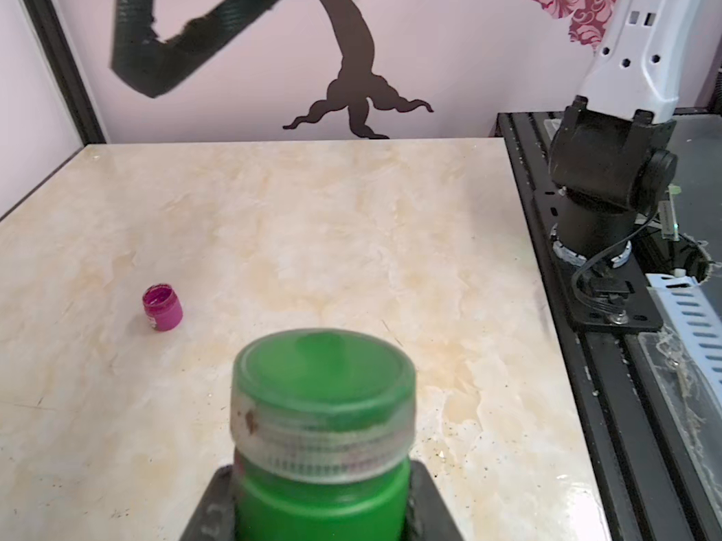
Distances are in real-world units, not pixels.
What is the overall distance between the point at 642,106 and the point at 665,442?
22.9 centimetres

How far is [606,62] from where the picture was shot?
0.38 metres

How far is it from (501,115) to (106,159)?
655 mm

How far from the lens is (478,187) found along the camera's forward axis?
23.71 inches

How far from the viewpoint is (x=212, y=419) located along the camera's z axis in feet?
1.24

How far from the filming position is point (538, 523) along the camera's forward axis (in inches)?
12.68

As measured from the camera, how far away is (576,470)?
13.61 inches

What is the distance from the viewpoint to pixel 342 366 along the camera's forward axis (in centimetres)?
8.2

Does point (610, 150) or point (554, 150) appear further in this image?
point (554, 150)

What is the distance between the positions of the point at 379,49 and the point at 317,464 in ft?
2.40

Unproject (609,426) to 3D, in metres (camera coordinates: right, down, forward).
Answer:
(0.181, 0.106, 0.374)

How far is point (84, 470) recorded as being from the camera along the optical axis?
1.140ft

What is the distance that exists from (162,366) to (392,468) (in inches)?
15.40

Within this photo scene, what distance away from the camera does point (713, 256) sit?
493 mm

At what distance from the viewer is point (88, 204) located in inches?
24.59

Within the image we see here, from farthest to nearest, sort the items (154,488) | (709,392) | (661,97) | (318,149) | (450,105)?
(450,105), (318,149), (709,392), (661,97), (154,488)

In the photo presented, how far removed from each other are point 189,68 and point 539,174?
56.4cm

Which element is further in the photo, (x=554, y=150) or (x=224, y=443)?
(x=554, y=150)

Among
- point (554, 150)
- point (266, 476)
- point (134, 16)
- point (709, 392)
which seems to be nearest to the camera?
point (266, 476)

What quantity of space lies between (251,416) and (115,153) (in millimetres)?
808

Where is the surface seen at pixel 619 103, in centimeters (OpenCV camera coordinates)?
(20.0, -12.5, 37.8)

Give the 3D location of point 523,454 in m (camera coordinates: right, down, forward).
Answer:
(0.113, 0.121, 0.354)

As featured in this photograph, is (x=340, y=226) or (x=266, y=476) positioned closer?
(x=266, y=476)
